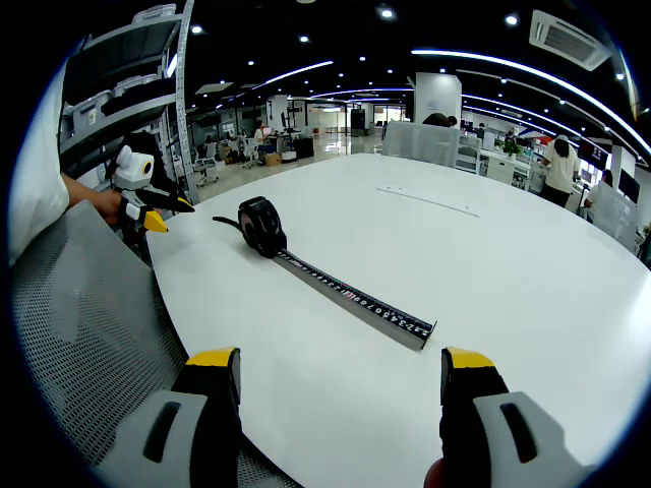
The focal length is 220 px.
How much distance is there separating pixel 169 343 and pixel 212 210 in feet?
1.373

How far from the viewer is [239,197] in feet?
1.949

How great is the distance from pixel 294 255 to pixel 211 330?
172mm

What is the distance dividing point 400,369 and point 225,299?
22.7 centimetres

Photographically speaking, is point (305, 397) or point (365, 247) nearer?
point (305, 397)

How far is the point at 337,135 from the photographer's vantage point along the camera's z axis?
5.446 m

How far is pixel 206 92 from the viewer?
13.338ft

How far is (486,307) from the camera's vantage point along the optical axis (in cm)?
22.4

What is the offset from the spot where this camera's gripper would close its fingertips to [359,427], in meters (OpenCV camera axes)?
(0.017, 0.083, 0.005)

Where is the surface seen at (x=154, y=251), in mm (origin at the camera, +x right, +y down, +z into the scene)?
(-408, 5, 364)

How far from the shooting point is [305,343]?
206mm

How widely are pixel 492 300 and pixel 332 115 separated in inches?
260.94

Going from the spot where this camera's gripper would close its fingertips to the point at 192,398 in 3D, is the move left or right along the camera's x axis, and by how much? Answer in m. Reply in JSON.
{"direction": "left", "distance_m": 0.078}

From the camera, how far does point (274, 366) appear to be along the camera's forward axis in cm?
18.2

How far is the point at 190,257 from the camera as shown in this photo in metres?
0.340

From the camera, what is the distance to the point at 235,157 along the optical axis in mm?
4948

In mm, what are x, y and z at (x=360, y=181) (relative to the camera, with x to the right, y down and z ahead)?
(85, -217, 665)

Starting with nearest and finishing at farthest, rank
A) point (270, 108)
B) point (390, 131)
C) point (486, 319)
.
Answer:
point (486, 319) → point (390, 131) → point (270, 108)

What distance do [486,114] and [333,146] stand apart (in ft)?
17.069

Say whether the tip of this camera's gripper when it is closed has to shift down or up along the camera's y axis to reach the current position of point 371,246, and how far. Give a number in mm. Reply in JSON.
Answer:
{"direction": "up", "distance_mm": 66}

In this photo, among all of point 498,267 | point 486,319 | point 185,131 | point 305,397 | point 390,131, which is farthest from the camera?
point 390,131

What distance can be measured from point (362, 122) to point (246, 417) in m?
6.429

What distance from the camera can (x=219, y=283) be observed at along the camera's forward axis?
0.926 ft

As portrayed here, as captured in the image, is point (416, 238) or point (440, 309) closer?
point (440, 309)

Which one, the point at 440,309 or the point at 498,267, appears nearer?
the point at 440,309

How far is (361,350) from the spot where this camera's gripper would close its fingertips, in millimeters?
85

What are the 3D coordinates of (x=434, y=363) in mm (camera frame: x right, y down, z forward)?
(99, 113, 175)
